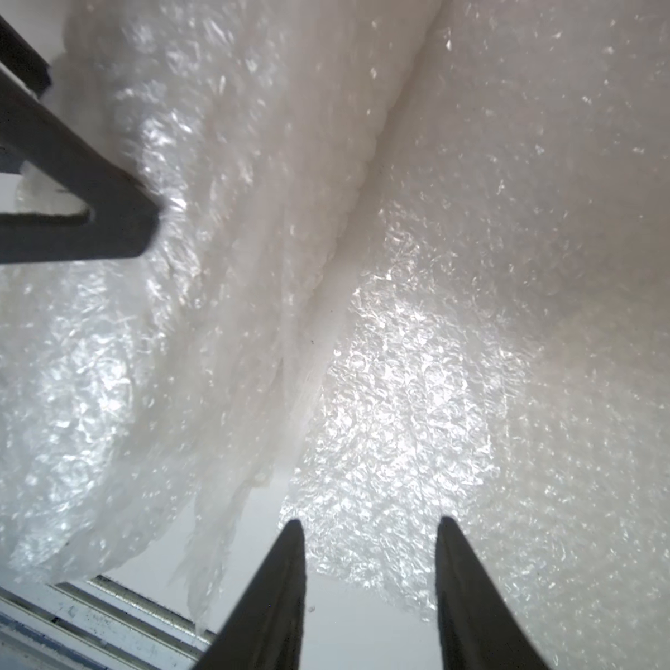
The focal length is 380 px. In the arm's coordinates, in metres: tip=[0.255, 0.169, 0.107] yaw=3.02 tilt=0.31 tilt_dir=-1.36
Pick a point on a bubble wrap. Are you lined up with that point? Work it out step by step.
Bubble wrap: at (607, 375)
Spot straight below the gripper: (384, 401)
Offset right in the image: about 0.104 m
Offset up in the image: about 0.017 m
Image right, in the arm's axes = (cos(yaw), sin(yaw)) = (cos(3.02), sin(3.02)) = (-0.993, 0.121)
Image up, in the arm's axes = (-sin(yaw), cos(yaw)) = (-0.121, -0.993)
Move = offset right * image right + offset up * image up = 0.104 * (-0.993, 0.121) + 0.017 * (-0.121, -0.993) = (-0.105, -0.004) m
Goal = tip + move = (0.255, 0.169) + (-0.105, -0.004) = (0.150, 0.165) m
Length of the move = sqrt((-0.105)^2 + (-0.004)^2) = 0.105 m
Lined up (within 0.02 m)? 0.105 >= 0.02, so no
